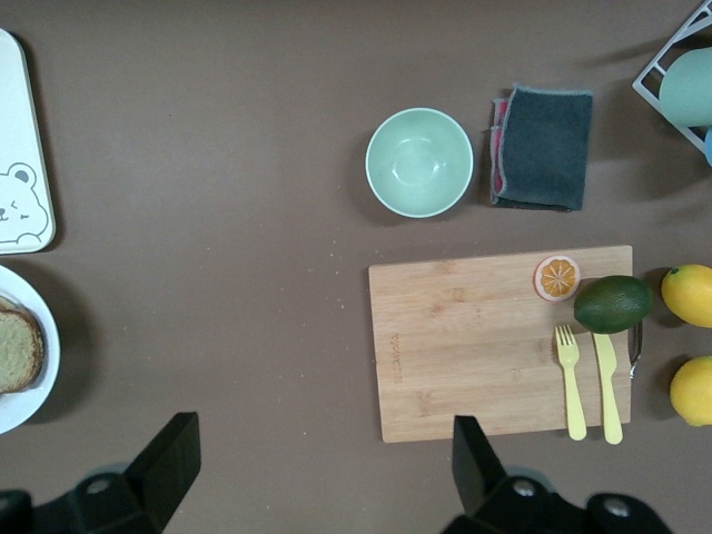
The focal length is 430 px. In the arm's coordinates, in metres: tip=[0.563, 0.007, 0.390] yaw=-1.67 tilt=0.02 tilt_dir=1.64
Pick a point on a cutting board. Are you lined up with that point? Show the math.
Cutting board: pixel (463, 327)
Spot straight below the gripper: (354, 279)
Gap right in the image ≈ 0.137 m
Gap up in the image ≈ -0.062 m
Image right, in the arm's axes = (cos(yaw), sin(yaw)) = (cos(-1.67), sin(-1.67)) = (-0.099, -0.995)
Image up, in the arm's axes = (-sin(yaw), cos(yaw)) = (0.995, -0.099)
Move = gap right × image right + gap up × image up = 0.137 × (-0.099, -0.995) + (-0.062) × (0.995, -0.099) = (-0.075, -0.130) m
Target = tip + move = (0.563, 0.007) + (-0.075, -0.130) = (0.488, -0.123) m
Distance to move = √((-0.075)² + (-0.130)²) = 0.150 m
Lined up (within 0.02 m)? 0.150 ≥ 0.02, so no
